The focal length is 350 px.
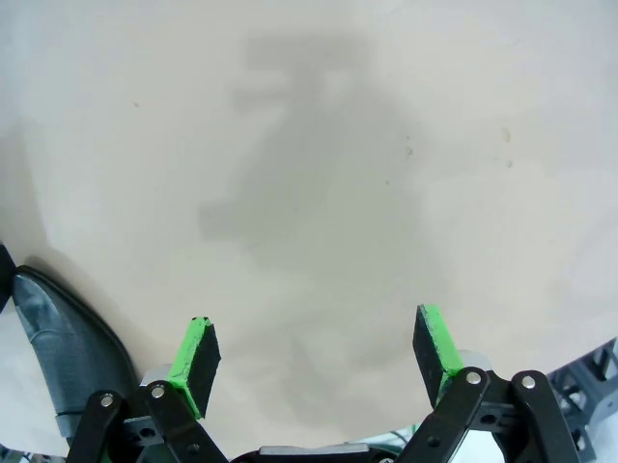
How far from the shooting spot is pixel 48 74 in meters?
0.197

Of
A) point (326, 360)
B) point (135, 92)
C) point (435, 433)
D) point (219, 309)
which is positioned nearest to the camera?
point (435, 433)

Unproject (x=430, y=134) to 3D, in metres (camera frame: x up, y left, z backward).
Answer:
(0.073, -0.083, -0.225)

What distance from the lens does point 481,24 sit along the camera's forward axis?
0.626 ft

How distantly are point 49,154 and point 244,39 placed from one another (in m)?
0.182

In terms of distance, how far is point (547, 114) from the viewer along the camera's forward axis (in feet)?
0.703

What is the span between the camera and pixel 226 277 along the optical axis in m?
0.267

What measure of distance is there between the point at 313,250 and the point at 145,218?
5.15 inches

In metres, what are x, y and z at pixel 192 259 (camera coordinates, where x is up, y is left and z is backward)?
(-0.015, 0.091, -0.261)

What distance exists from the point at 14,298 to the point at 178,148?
227 millimetres

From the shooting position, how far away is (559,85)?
0.204 m

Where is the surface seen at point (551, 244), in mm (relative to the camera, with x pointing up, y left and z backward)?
(-3, -213, -258)

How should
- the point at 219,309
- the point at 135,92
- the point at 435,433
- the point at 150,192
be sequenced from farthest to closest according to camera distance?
the point at 219,309, the point at 150,192, the point at 135,92, the point at 435,433

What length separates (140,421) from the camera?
0.083 metres

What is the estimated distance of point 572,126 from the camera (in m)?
0.217

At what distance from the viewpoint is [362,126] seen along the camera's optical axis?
0.223 meters

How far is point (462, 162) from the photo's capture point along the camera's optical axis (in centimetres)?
23.2

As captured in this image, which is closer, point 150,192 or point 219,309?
point 150,192

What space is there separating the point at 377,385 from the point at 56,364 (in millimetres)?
309

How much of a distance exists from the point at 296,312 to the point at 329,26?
0.214 meters

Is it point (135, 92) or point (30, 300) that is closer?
point (135, 92)

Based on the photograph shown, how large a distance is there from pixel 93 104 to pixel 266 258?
179mm

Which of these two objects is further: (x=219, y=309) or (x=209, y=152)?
(x=219, y=309)
